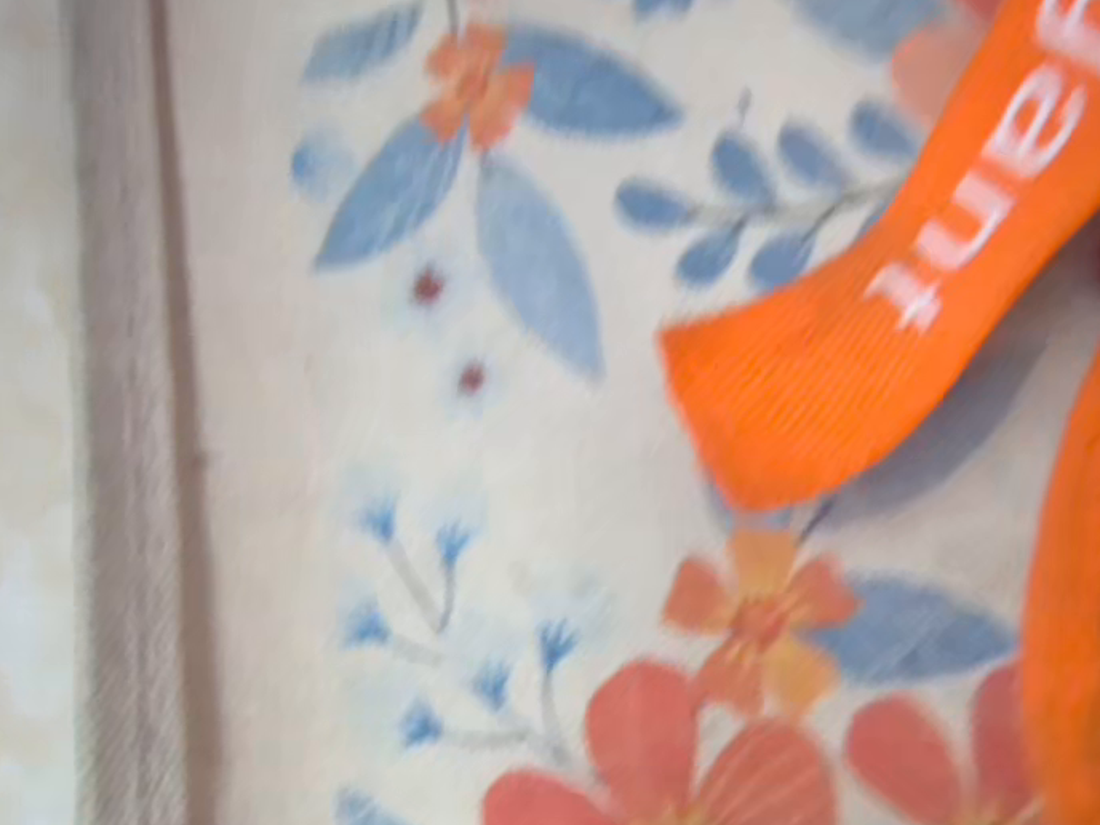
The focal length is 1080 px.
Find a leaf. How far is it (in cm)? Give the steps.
Position in the image: (531, 258)
Endpoints: (485, 162), (588, 377)
Span in pixels = sqrt((588 - 485)^2 + (377 - 162)^2) = 238 px
Physical span: about 4.0 cm
Distance from the camera = focal length * physical span / span in pixels = 1080 * 4.0 / 238 = 18.2 cm
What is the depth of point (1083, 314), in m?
0.149
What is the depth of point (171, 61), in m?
0.200
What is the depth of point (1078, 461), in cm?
13.9
